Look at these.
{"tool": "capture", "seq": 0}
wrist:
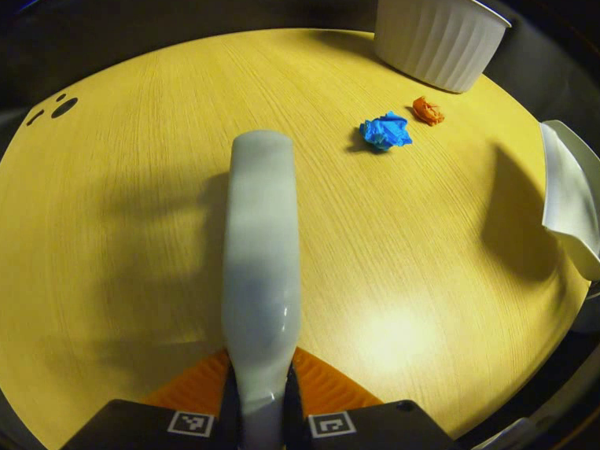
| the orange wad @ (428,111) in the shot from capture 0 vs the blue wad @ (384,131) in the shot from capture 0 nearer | The blue wad |
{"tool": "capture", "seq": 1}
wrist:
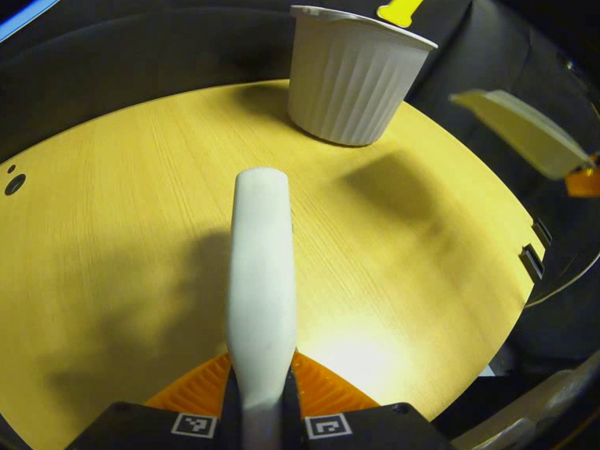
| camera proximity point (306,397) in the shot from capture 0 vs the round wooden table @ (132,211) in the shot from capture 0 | Point (306,397) in the shot from capture 0 |
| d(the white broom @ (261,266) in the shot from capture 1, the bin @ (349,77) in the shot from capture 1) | 29.7 centimetres |
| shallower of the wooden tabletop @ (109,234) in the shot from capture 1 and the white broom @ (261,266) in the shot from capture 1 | The white broom |
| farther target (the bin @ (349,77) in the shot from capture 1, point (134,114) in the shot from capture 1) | Point (134,114) in the shot from capture 1 |
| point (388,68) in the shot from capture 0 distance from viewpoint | 33.5 centimetres |
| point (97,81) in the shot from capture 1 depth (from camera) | 24.4 centimetres |
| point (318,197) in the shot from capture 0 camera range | 19.4 centimetres |
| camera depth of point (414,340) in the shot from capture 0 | 15.3 centimetres |
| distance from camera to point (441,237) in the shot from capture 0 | 19.2 centimetres |
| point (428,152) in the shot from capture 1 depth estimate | 43.3 centimetres |
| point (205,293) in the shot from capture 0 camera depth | 15.0 centimetres |
